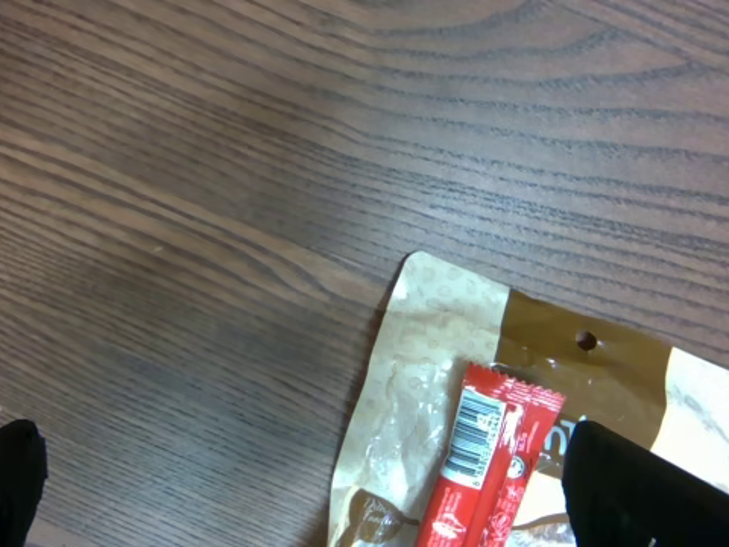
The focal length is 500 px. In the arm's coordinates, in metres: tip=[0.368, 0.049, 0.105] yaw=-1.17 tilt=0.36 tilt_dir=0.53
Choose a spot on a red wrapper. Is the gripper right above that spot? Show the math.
Red wrapper: pixel (506, 412)
Spot straight below the gripper: (309, 330)
Gap right in the image: about 0.071 m
Gap up in the image: about -0.020 m
Image right, in the arm's axes = (cos(yaw), sin(yaw)) = (cos(-1.17), sin(-1.17)) = (0.390, -0.921)
Image up, in the arm's axes = (-sin(yaw), cos(yaw)) = (0.921, 0.390)
Move = gap right * image right + gap up * image up = 0.071 * (0.390, -0.921) + (-0.020) * (0.921, 0.390) = (0.009, -0.073) m
New position = tip + move = (0.368, 0.049) + (0.009, -0.073) = (0.377, -0.024) m
Length of the move = sqrt(0.009^2 + (-0.073)^2) = 0.074 m
Lined up (within 0.02 m)? 0.074 >= 0.02, so no
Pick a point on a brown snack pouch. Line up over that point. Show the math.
Brown snack pouch: pixel (669, 400)
Spot straight below the gripper: (309, 330)
Gap right in the image: about 0.141 m
Gap up in the image: about -0.022 m
Image right, in the arm's axes = (cos(yaw), sin(yaw)) = (cos(-1.17), sin(-1.17)) = (0.390, -0.921)
Image up, in the arm's axes = (-sin(yaw), cos(yaw)) = (0.921, 0.390)
Move = gap right * image right + gap up * image up = 0.141 * (0.390, -0.921) + (-0.022) * (0.921, 0.390) = (0.035, -0.138) m
New position = tip + move = (0.368, 0.049) + (0.035, -0.138) = (0.403, -0.089) m
Length of the move = sqrt(0.035^2 + (-0.138)^2) = 0.142 m
Lined up already (within 0.02 m)? 0.142 >= 0.02, so no
